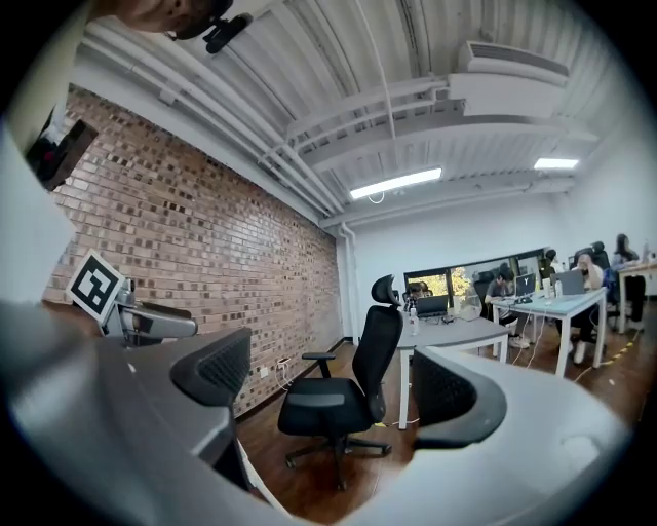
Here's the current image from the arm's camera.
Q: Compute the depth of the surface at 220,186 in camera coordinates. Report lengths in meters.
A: 1.134 meters
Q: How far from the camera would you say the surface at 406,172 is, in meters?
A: 2.212 meters
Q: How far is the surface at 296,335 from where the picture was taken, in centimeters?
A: 177.6 centimeters
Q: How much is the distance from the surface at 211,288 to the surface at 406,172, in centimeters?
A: 295.0 centimeters
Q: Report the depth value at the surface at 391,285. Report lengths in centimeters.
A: 76.2 centimeters
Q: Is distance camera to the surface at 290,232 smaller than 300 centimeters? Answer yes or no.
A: yes
